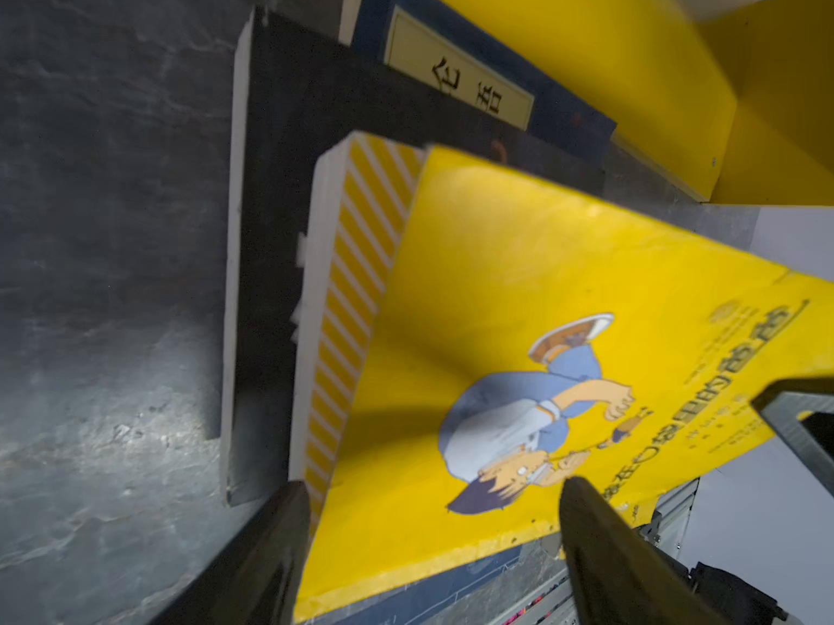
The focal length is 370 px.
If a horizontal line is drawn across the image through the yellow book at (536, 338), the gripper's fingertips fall below it.
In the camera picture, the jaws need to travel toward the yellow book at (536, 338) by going up.
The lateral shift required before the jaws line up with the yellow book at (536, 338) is 3 centimeters to the right.
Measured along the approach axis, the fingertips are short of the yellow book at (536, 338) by 2 centimeters.
